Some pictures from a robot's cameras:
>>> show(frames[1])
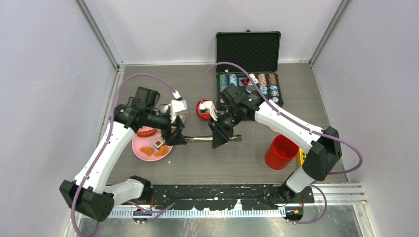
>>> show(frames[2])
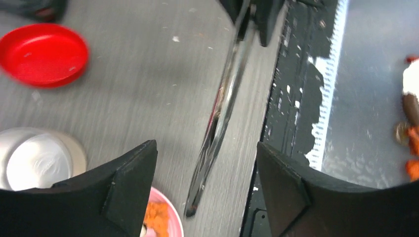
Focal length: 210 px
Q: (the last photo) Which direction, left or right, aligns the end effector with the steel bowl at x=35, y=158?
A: Left
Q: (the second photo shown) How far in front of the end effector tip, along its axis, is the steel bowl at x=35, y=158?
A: 77 mm
